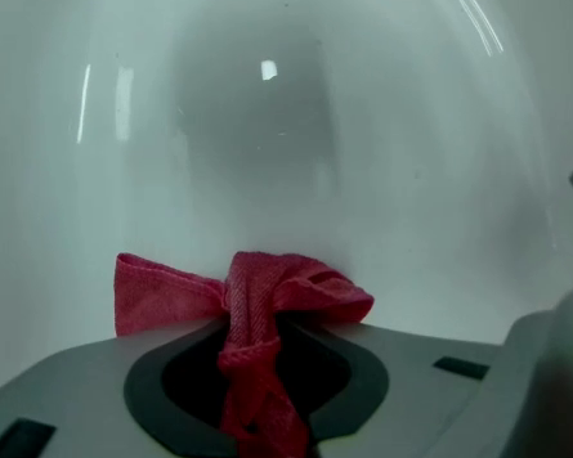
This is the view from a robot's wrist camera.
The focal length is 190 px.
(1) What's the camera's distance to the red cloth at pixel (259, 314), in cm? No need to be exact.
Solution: 9 cm.
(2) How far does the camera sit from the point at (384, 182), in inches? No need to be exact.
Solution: Maybe 5 in.
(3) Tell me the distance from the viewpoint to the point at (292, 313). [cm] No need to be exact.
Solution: Roughly 9 cm.
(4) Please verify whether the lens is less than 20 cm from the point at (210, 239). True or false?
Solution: True
